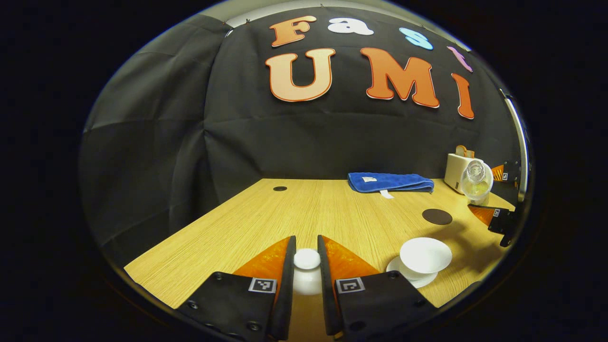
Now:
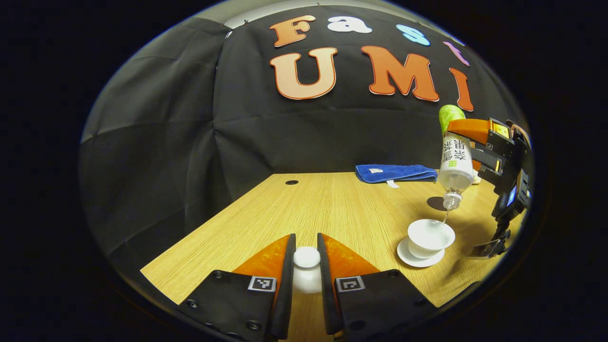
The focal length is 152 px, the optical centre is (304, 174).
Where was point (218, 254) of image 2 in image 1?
[193, 261]
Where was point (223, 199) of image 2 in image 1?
[209, 202]
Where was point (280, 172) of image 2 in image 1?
[269, 177]
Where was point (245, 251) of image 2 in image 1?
[220, 262]
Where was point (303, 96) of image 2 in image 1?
[297, 98]
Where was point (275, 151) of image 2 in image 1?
[265, 155]
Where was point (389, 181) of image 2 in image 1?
[383, 191]
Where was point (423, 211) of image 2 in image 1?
[418, 224]
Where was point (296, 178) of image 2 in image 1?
[285, 184]
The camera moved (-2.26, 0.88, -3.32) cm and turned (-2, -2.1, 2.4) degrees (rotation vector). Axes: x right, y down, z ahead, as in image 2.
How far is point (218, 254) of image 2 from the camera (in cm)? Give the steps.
Match in image 1: (193, 261)
Lens distortion: too large to triangulate
Estimated depth ≈ 22.8 cm
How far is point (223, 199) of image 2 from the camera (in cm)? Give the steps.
Match in image 1: (209, 202)
Lens distortion: too large to triangulate
Estimated depth ≈ 73.5 cm
